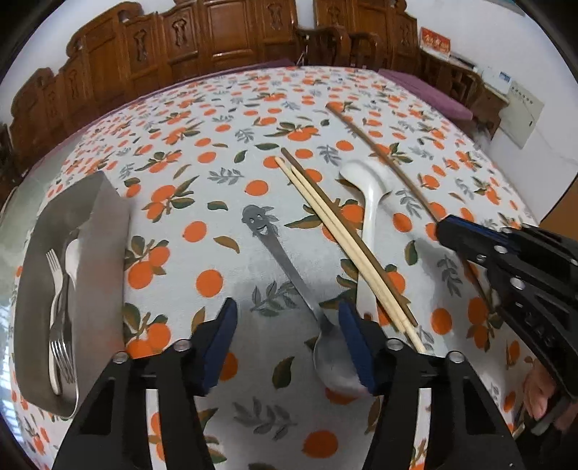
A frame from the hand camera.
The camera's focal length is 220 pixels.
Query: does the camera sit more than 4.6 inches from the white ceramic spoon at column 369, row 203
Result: yes
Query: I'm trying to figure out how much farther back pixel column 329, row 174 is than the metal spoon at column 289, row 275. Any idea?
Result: roughly 2.1 inches
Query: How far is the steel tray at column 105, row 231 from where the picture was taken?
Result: roughly 5.2 inches
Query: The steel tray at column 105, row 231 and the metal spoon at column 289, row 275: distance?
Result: roughly 6.0 inches
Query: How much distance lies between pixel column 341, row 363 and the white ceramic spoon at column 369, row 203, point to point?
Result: roughly 4.8 inches
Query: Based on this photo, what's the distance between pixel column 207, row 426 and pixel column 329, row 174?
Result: roughly 9.1 inches
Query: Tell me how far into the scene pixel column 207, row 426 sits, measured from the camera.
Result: roughly 3.8 inches
